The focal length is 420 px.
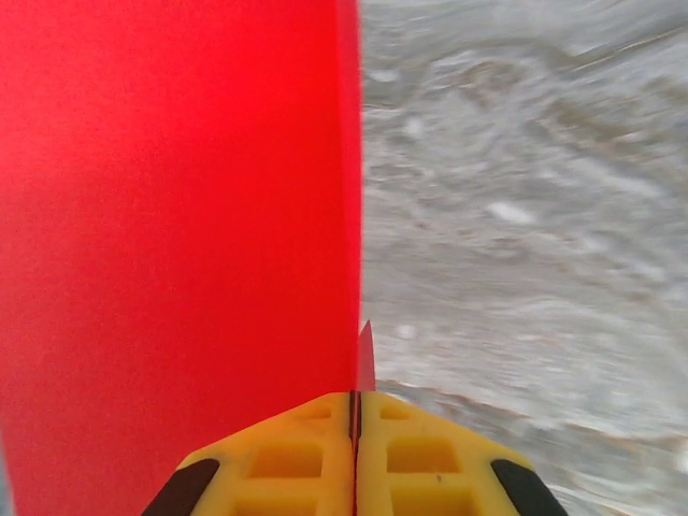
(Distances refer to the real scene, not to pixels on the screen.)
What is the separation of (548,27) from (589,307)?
0.762ft

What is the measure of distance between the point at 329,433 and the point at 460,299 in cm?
24.2

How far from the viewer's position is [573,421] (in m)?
0.25

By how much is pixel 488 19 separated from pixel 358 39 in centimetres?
12.0

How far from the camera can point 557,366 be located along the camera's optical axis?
264mm

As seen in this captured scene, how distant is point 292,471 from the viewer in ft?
0.24

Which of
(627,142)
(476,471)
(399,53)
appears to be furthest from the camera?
(399,53)

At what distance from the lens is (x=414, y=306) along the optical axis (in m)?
0.31

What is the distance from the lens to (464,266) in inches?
12.03

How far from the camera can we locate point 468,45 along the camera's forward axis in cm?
36.4

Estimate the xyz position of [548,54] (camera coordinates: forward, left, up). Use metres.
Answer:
(0.333, -0.159, 0.163)

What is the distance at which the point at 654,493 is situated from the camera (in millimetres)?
228

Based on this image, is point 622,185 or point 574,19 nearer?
point 622,185

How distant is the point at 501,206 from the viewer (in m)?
0.31

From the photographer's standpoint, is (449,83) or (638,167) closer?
(638,167)

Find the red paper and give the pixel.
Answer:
(173, 214)

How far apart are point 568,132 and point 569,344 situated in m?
0.15

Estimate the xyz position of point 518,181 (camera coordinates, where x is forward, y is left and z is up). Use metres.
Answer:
(0.310, -0.125, 0.057)
